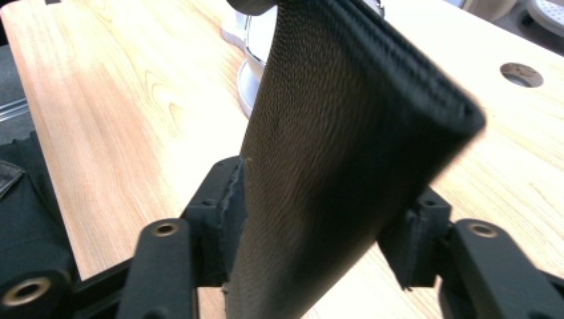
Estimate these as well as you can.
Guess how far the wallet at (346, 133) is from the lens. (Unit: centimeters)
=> 7.4 cm
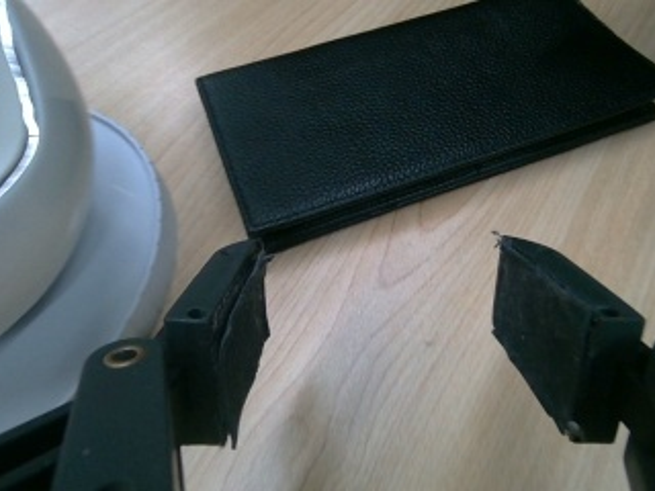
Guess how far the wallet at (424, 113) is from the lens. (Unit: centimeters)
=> 18.2 cm
